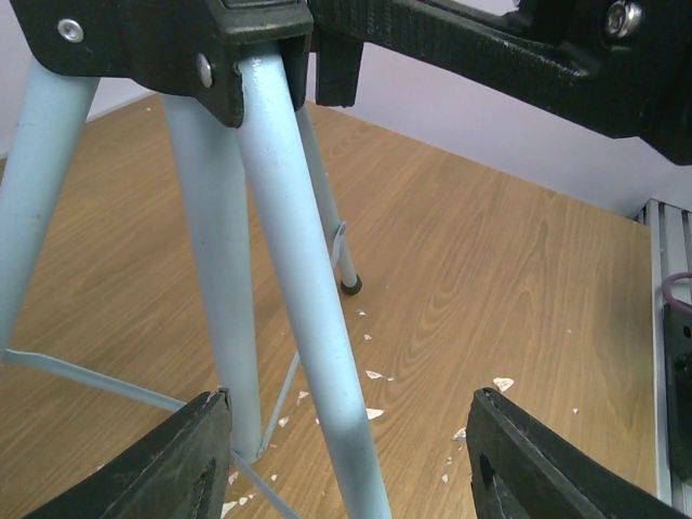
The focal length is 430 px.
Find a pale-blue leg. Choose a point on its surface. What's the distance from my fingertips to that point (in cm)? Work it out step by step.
Where the fingertips would meet: pixel (347, 416), depth ≈ 9.5 cm
Pale-blue leg: pixel (270, 143), depth ≈ 8.5 cm
Ahead = object depth − fingertip depth = 8.5 − 9.5 = -1.0 cm
Right of the fingertips ≈ -1.6 cm
Down from the fingertips ≈ -5.8 cm
Total distance = √(ahead² + right² + down²) = √((-1.0)² + (-1.6)² + (-5.8)²) = 6.1 cm
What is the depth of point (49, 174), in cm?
11.1
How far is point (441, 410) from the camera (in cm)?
32.9
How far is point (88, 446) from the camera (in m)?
0.280
